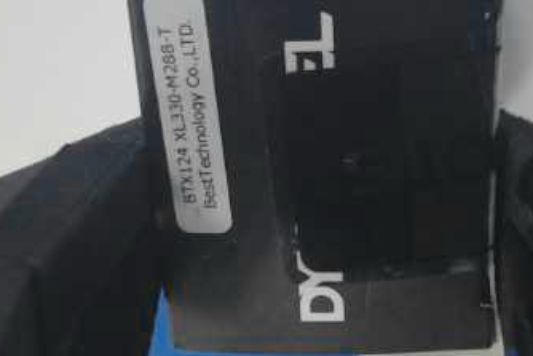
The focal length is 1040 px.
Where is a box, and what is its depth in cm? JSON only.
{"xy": [315, 21], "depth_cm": 12.4}
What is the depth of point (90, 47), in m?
0.198
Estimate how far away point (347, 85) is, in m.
0.127
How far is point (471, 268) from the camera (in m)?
0.138
